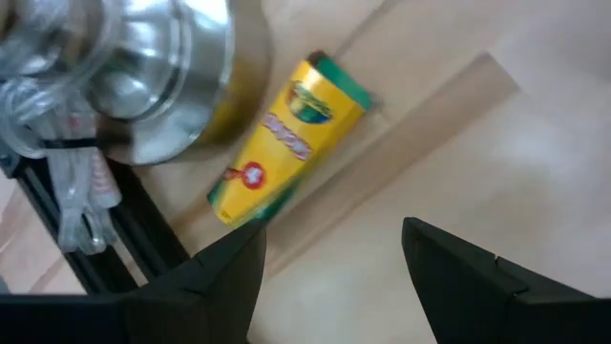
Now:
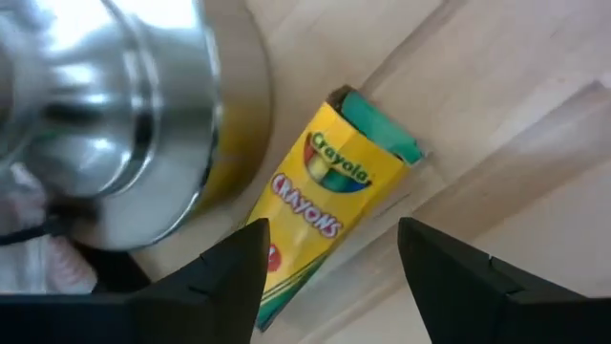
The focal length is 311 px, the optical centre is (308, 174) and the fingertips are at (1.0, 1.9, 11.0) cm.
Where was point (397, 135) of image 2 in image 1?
[355, 88]
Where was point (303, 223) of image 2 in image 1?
[283, 146]
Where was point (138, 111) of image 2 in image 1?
[172, 66]
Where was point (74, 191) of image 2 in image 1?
[117, 115]
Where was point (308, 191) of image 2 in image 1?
[288, 123]
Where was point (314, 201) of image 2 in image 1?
[292, 130]
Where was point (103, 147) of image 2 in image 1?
[143, 85]
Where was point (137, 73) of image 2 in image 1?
[178, 38]
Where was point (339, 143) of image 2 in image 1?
[312, 87]
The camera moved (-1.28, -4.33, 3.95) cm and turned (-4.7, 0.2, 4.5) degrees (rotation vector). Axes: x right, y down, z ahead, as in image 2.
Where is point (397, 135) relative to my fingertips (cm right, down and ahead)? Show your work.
Same point in image 1: (355, 88)
Lens distortion: small
With the camera's turn undone = (355, 88) rotated by (4.7, -0.2, -4.5) degrees = (347, 56)
Disparity in y = 56 - 135 = -79 px
Pixels from centre = 56 - 174 = -118 px
Depth = (focal length * move down - pixels from centre * move ahead) / disparity = (311 * (-4.33) - (-118) * 3.95) / (-79) = (-1346.63 - (-466.1)) / (-79) = -880.53 / (-79) = 11.1 cm
Right of the camera = (x - centre x) * depth / focal length = (397 - 308) * 11.1 / 311 = 3.2 cm
Down from the camera = (y - centre y) * depth / focal length = (135 - 174) * 11.1 / 311 = -1.4 cm
Offset = (right, down, depth) - fingertips = (3.2, -1.4, 11.1) - (1.0, 1.9, 11.0) = (2.2, -3.3, 0.1) cm
Is that point where the fingertips would close? no
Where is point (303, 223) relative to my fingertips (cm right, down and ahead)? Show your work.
Same point in image 1: (283, 146)
Lens distortion: small
With the camera's turn undone = (283, 146) rotated by (4.7, -0.2, -4.5) degrees = (278, 122)
Disparity in y = 122 - 223 = -101 px
Pixels from centre = 122 - 174 = -52 px
Depth = (focal length * move down - pixels from centre * move ahead) / disparity = (311 * (-4.33) - (-52) * 3.95) / (-101) = (-1346.63 - (-205.4)) / (-101) = -1141.23 / (-101) = 11.3 cm
Right of the camera = (x - centre x) * depth / focal length = (303 - 308) * 11.3 / 311 = -0.2 cm
Down from the camera = (y - centre y) * depth / focal length = (223 - 174) * 11.3 / 311 = 1.8 cm
Offset = (right, down, depth) - fingertips = (-0.2, 1.8, 11.3) - (1.0, 1.9, 11.0) = (-1.2, -0.1, 0.3) cm
Is that point where the fingertips would close? yes
